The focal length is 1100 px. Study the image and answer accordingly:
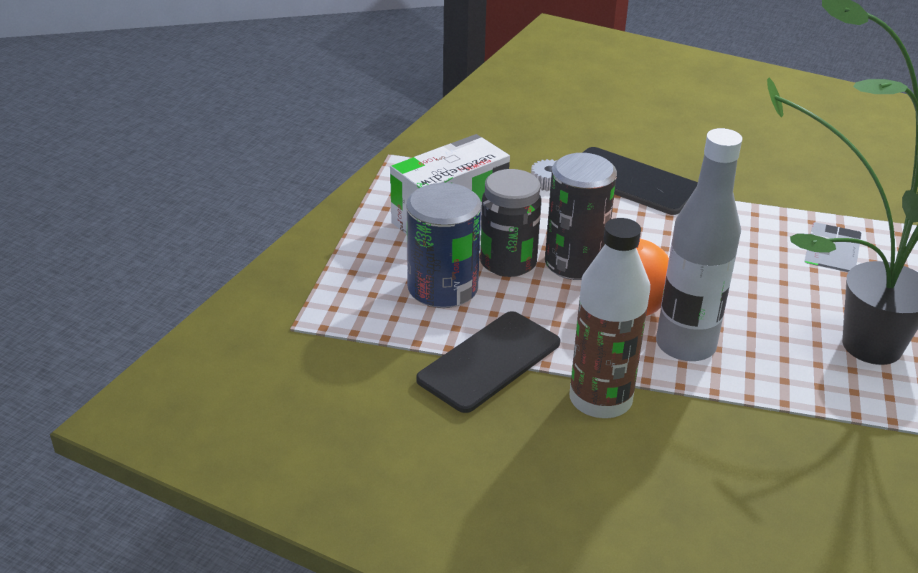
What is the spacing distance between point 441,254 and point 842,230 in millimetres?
486

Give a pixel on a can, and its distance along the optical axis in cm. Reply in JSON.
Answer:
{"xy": [443, 244], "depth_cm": 107.2}

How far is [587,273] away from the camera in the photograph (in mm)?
939

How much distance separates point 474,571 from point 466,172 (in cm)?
48.1

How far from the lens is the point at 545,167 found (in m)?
1.318

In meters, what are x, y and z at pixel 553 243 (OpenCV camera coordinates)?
(0.099, -0.045, 1.152)

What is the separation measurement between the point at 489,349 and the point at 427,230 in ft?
0.426

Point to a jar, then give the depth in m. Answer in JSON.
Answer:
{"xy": [510, 223], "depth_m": 1.121}

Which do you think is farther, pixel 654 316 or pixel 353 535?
pixel 654 316

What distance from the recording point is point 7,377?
2150 mm

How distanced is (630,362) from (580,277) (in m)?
0.210

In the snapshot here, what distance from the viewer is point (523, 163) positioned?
136.3 centimetres

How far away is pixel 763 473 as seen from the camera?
3.125 ft

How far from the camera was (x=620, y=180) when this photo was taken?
131.4cm

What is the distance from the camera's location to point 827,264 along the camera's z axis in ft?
3.925

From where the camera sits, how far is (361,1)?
3.571 meters

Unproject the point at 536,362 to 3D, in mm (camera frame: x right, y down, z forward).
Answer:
(74, 73, 1055)

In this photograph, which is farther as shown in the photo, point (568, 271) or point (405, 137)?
point (405, 137)

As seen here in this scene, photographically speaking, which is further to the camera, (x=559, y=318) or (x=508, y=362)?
(x=559, y=318)
